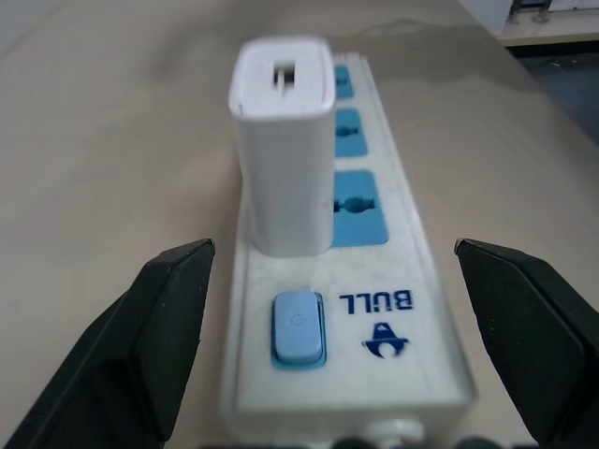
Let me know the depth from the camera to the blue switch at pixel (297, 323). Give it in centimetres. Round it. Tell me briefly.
Around 9 centimeters.
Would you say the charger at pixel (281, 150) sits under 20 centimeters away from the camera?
yes
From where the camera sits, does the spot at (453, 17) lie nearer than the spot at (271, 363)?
no
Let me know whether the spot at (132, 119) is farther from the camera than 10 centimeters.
yes
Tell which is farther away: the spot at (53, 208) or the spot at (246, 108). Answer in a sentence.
The farther one is the spot at (53, 208).
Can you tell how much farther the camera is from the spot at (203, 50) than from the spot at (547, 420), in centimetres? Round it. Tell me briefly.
By about 22 centimeters.
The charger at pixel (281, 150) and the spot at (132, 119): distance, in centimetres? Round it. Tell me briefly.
Looks like 17 centimeters.
